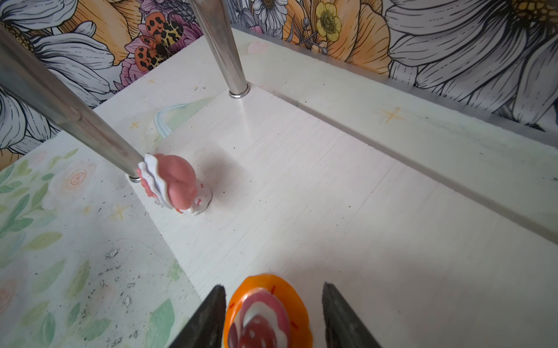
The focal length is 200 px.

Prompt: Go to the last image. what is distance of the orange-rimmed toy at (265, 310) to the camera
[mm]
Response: The orange-rimmed toy at (265, 310) sits about 97 mm away.

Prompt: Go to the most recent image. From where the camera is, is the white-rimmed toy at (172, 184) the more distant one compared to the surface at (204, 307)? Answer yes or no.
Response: Yes.

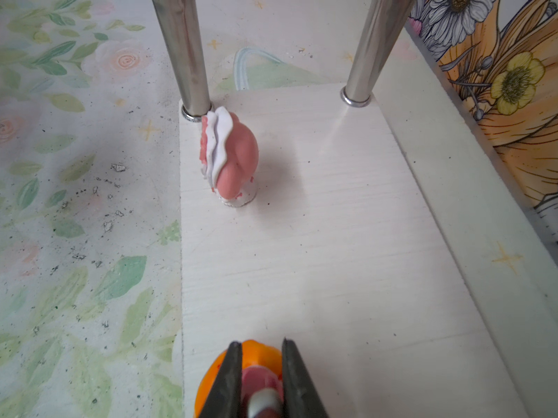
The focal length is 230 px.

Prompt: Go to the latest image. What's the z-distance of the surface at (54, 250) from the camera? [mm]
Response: Depth: 214 mm.

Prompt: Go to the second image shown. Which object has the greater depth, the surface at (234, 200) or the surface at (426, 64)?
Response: The farther one is the surface at (426, 64).

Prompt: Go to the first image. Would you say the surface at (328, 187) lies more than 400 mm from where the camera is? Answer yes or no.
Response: No.

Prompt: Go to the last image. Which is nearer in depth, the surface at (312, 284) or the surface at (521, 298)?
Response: The surface at (312, 284) is nearer.

